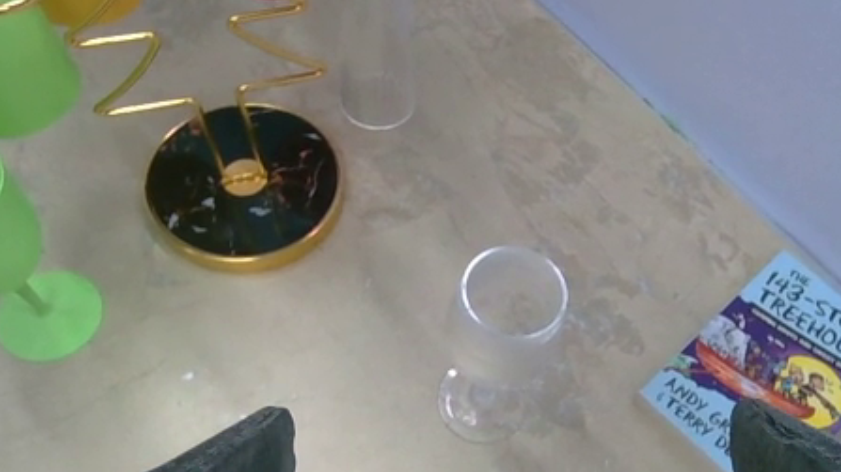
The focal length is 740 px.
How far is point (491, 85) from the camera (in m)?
0.70
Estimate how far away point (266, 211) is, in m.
0.59
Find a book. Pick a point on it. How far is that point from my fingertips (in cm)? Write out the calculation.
Where the fingertips would meet: pixel (507, 412), depth ≈ 15.0 cm
Book: pixel (779, 365), depth ≈ 58.8 cm
Ahead = object depth − fingertip depth = 58.8 − 15.0 = 43.8 cm
Right of the fingertips ≈ 21.4 cm
Down from the fingertips ≈ 1.0 cm
Straight-line distance = √(ahead² + right² + down²) = √(43.8² + 21.4² + 1.0²) = 48.8 cm
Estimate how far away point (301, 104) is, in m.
0.66
